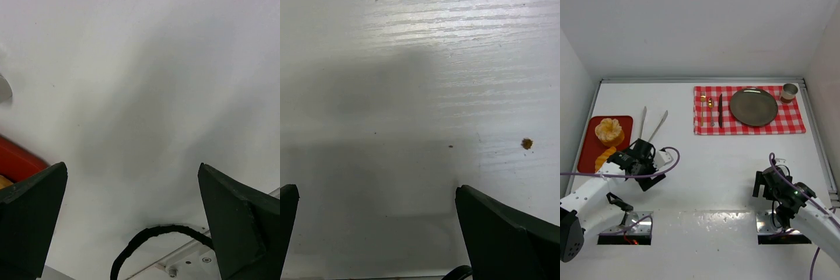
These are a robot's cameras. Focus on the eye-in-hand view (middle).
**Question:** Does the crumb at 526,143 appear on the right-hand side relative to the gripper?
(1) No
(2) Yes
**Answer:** (2) Yes

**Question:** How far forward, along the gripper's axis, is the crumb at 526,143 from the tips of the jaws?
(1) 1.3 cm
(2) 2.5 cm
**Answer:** (1) 1.3 cm

